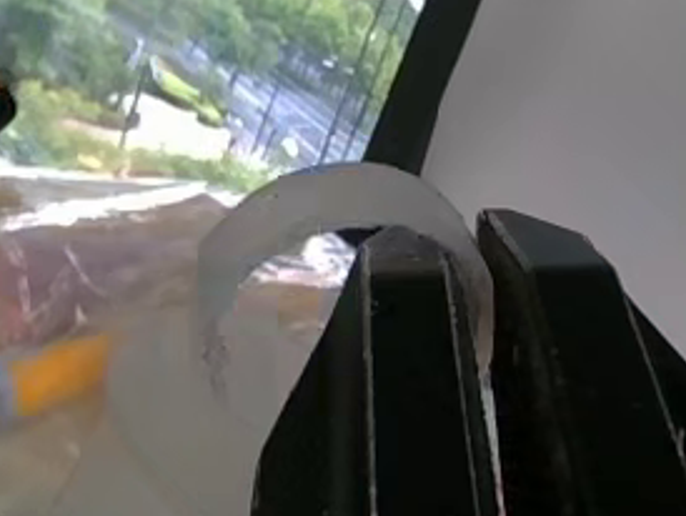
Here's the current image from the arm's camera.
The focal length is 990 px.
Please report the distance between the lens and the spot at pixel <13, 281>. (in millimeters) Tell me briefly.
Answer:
Maybe 550 mm.
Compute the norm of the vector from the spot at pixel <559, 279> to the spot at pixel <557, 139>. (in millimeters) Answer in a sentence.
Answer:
That's roughly 730 mm.
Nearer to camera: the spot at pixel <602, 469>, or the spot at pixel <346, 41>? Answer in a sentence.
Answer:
That's the spot at pixel <602, 469>.
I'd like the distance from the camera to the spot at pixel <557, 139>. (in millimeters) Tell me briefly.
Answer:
785 mm.
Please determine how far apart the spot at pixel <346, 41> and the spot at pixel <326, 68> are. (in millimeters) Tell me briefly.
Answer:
About 41 mm.
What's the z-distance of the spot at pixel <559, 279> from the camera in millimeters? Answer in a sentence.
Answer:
The spot at pixel <559, 279> sits about 79 mm away.
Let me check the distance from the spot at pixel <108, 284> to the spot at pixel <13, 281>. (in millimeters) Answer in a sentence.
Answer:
It's about 53 mm.
